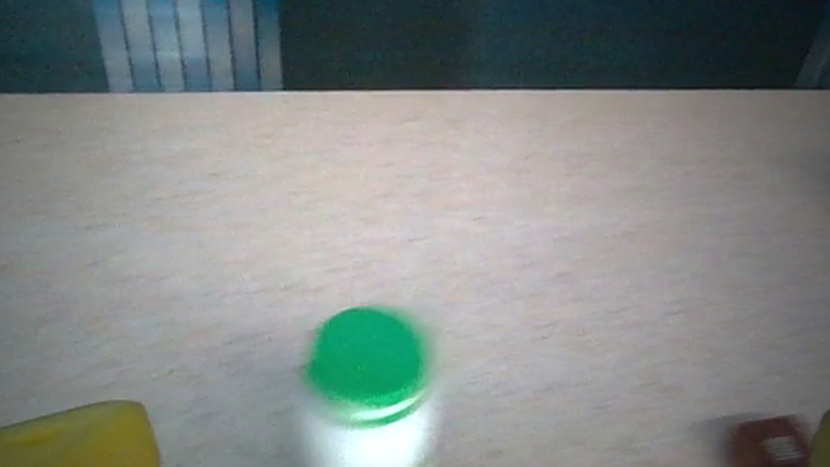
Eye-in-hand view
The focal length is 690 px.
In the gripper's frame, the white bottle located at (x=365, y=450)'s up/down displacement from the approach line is 102mm down.
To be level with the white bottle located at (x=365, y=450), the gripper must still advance 92mm.
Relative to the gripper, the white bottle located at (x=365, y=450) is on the left.
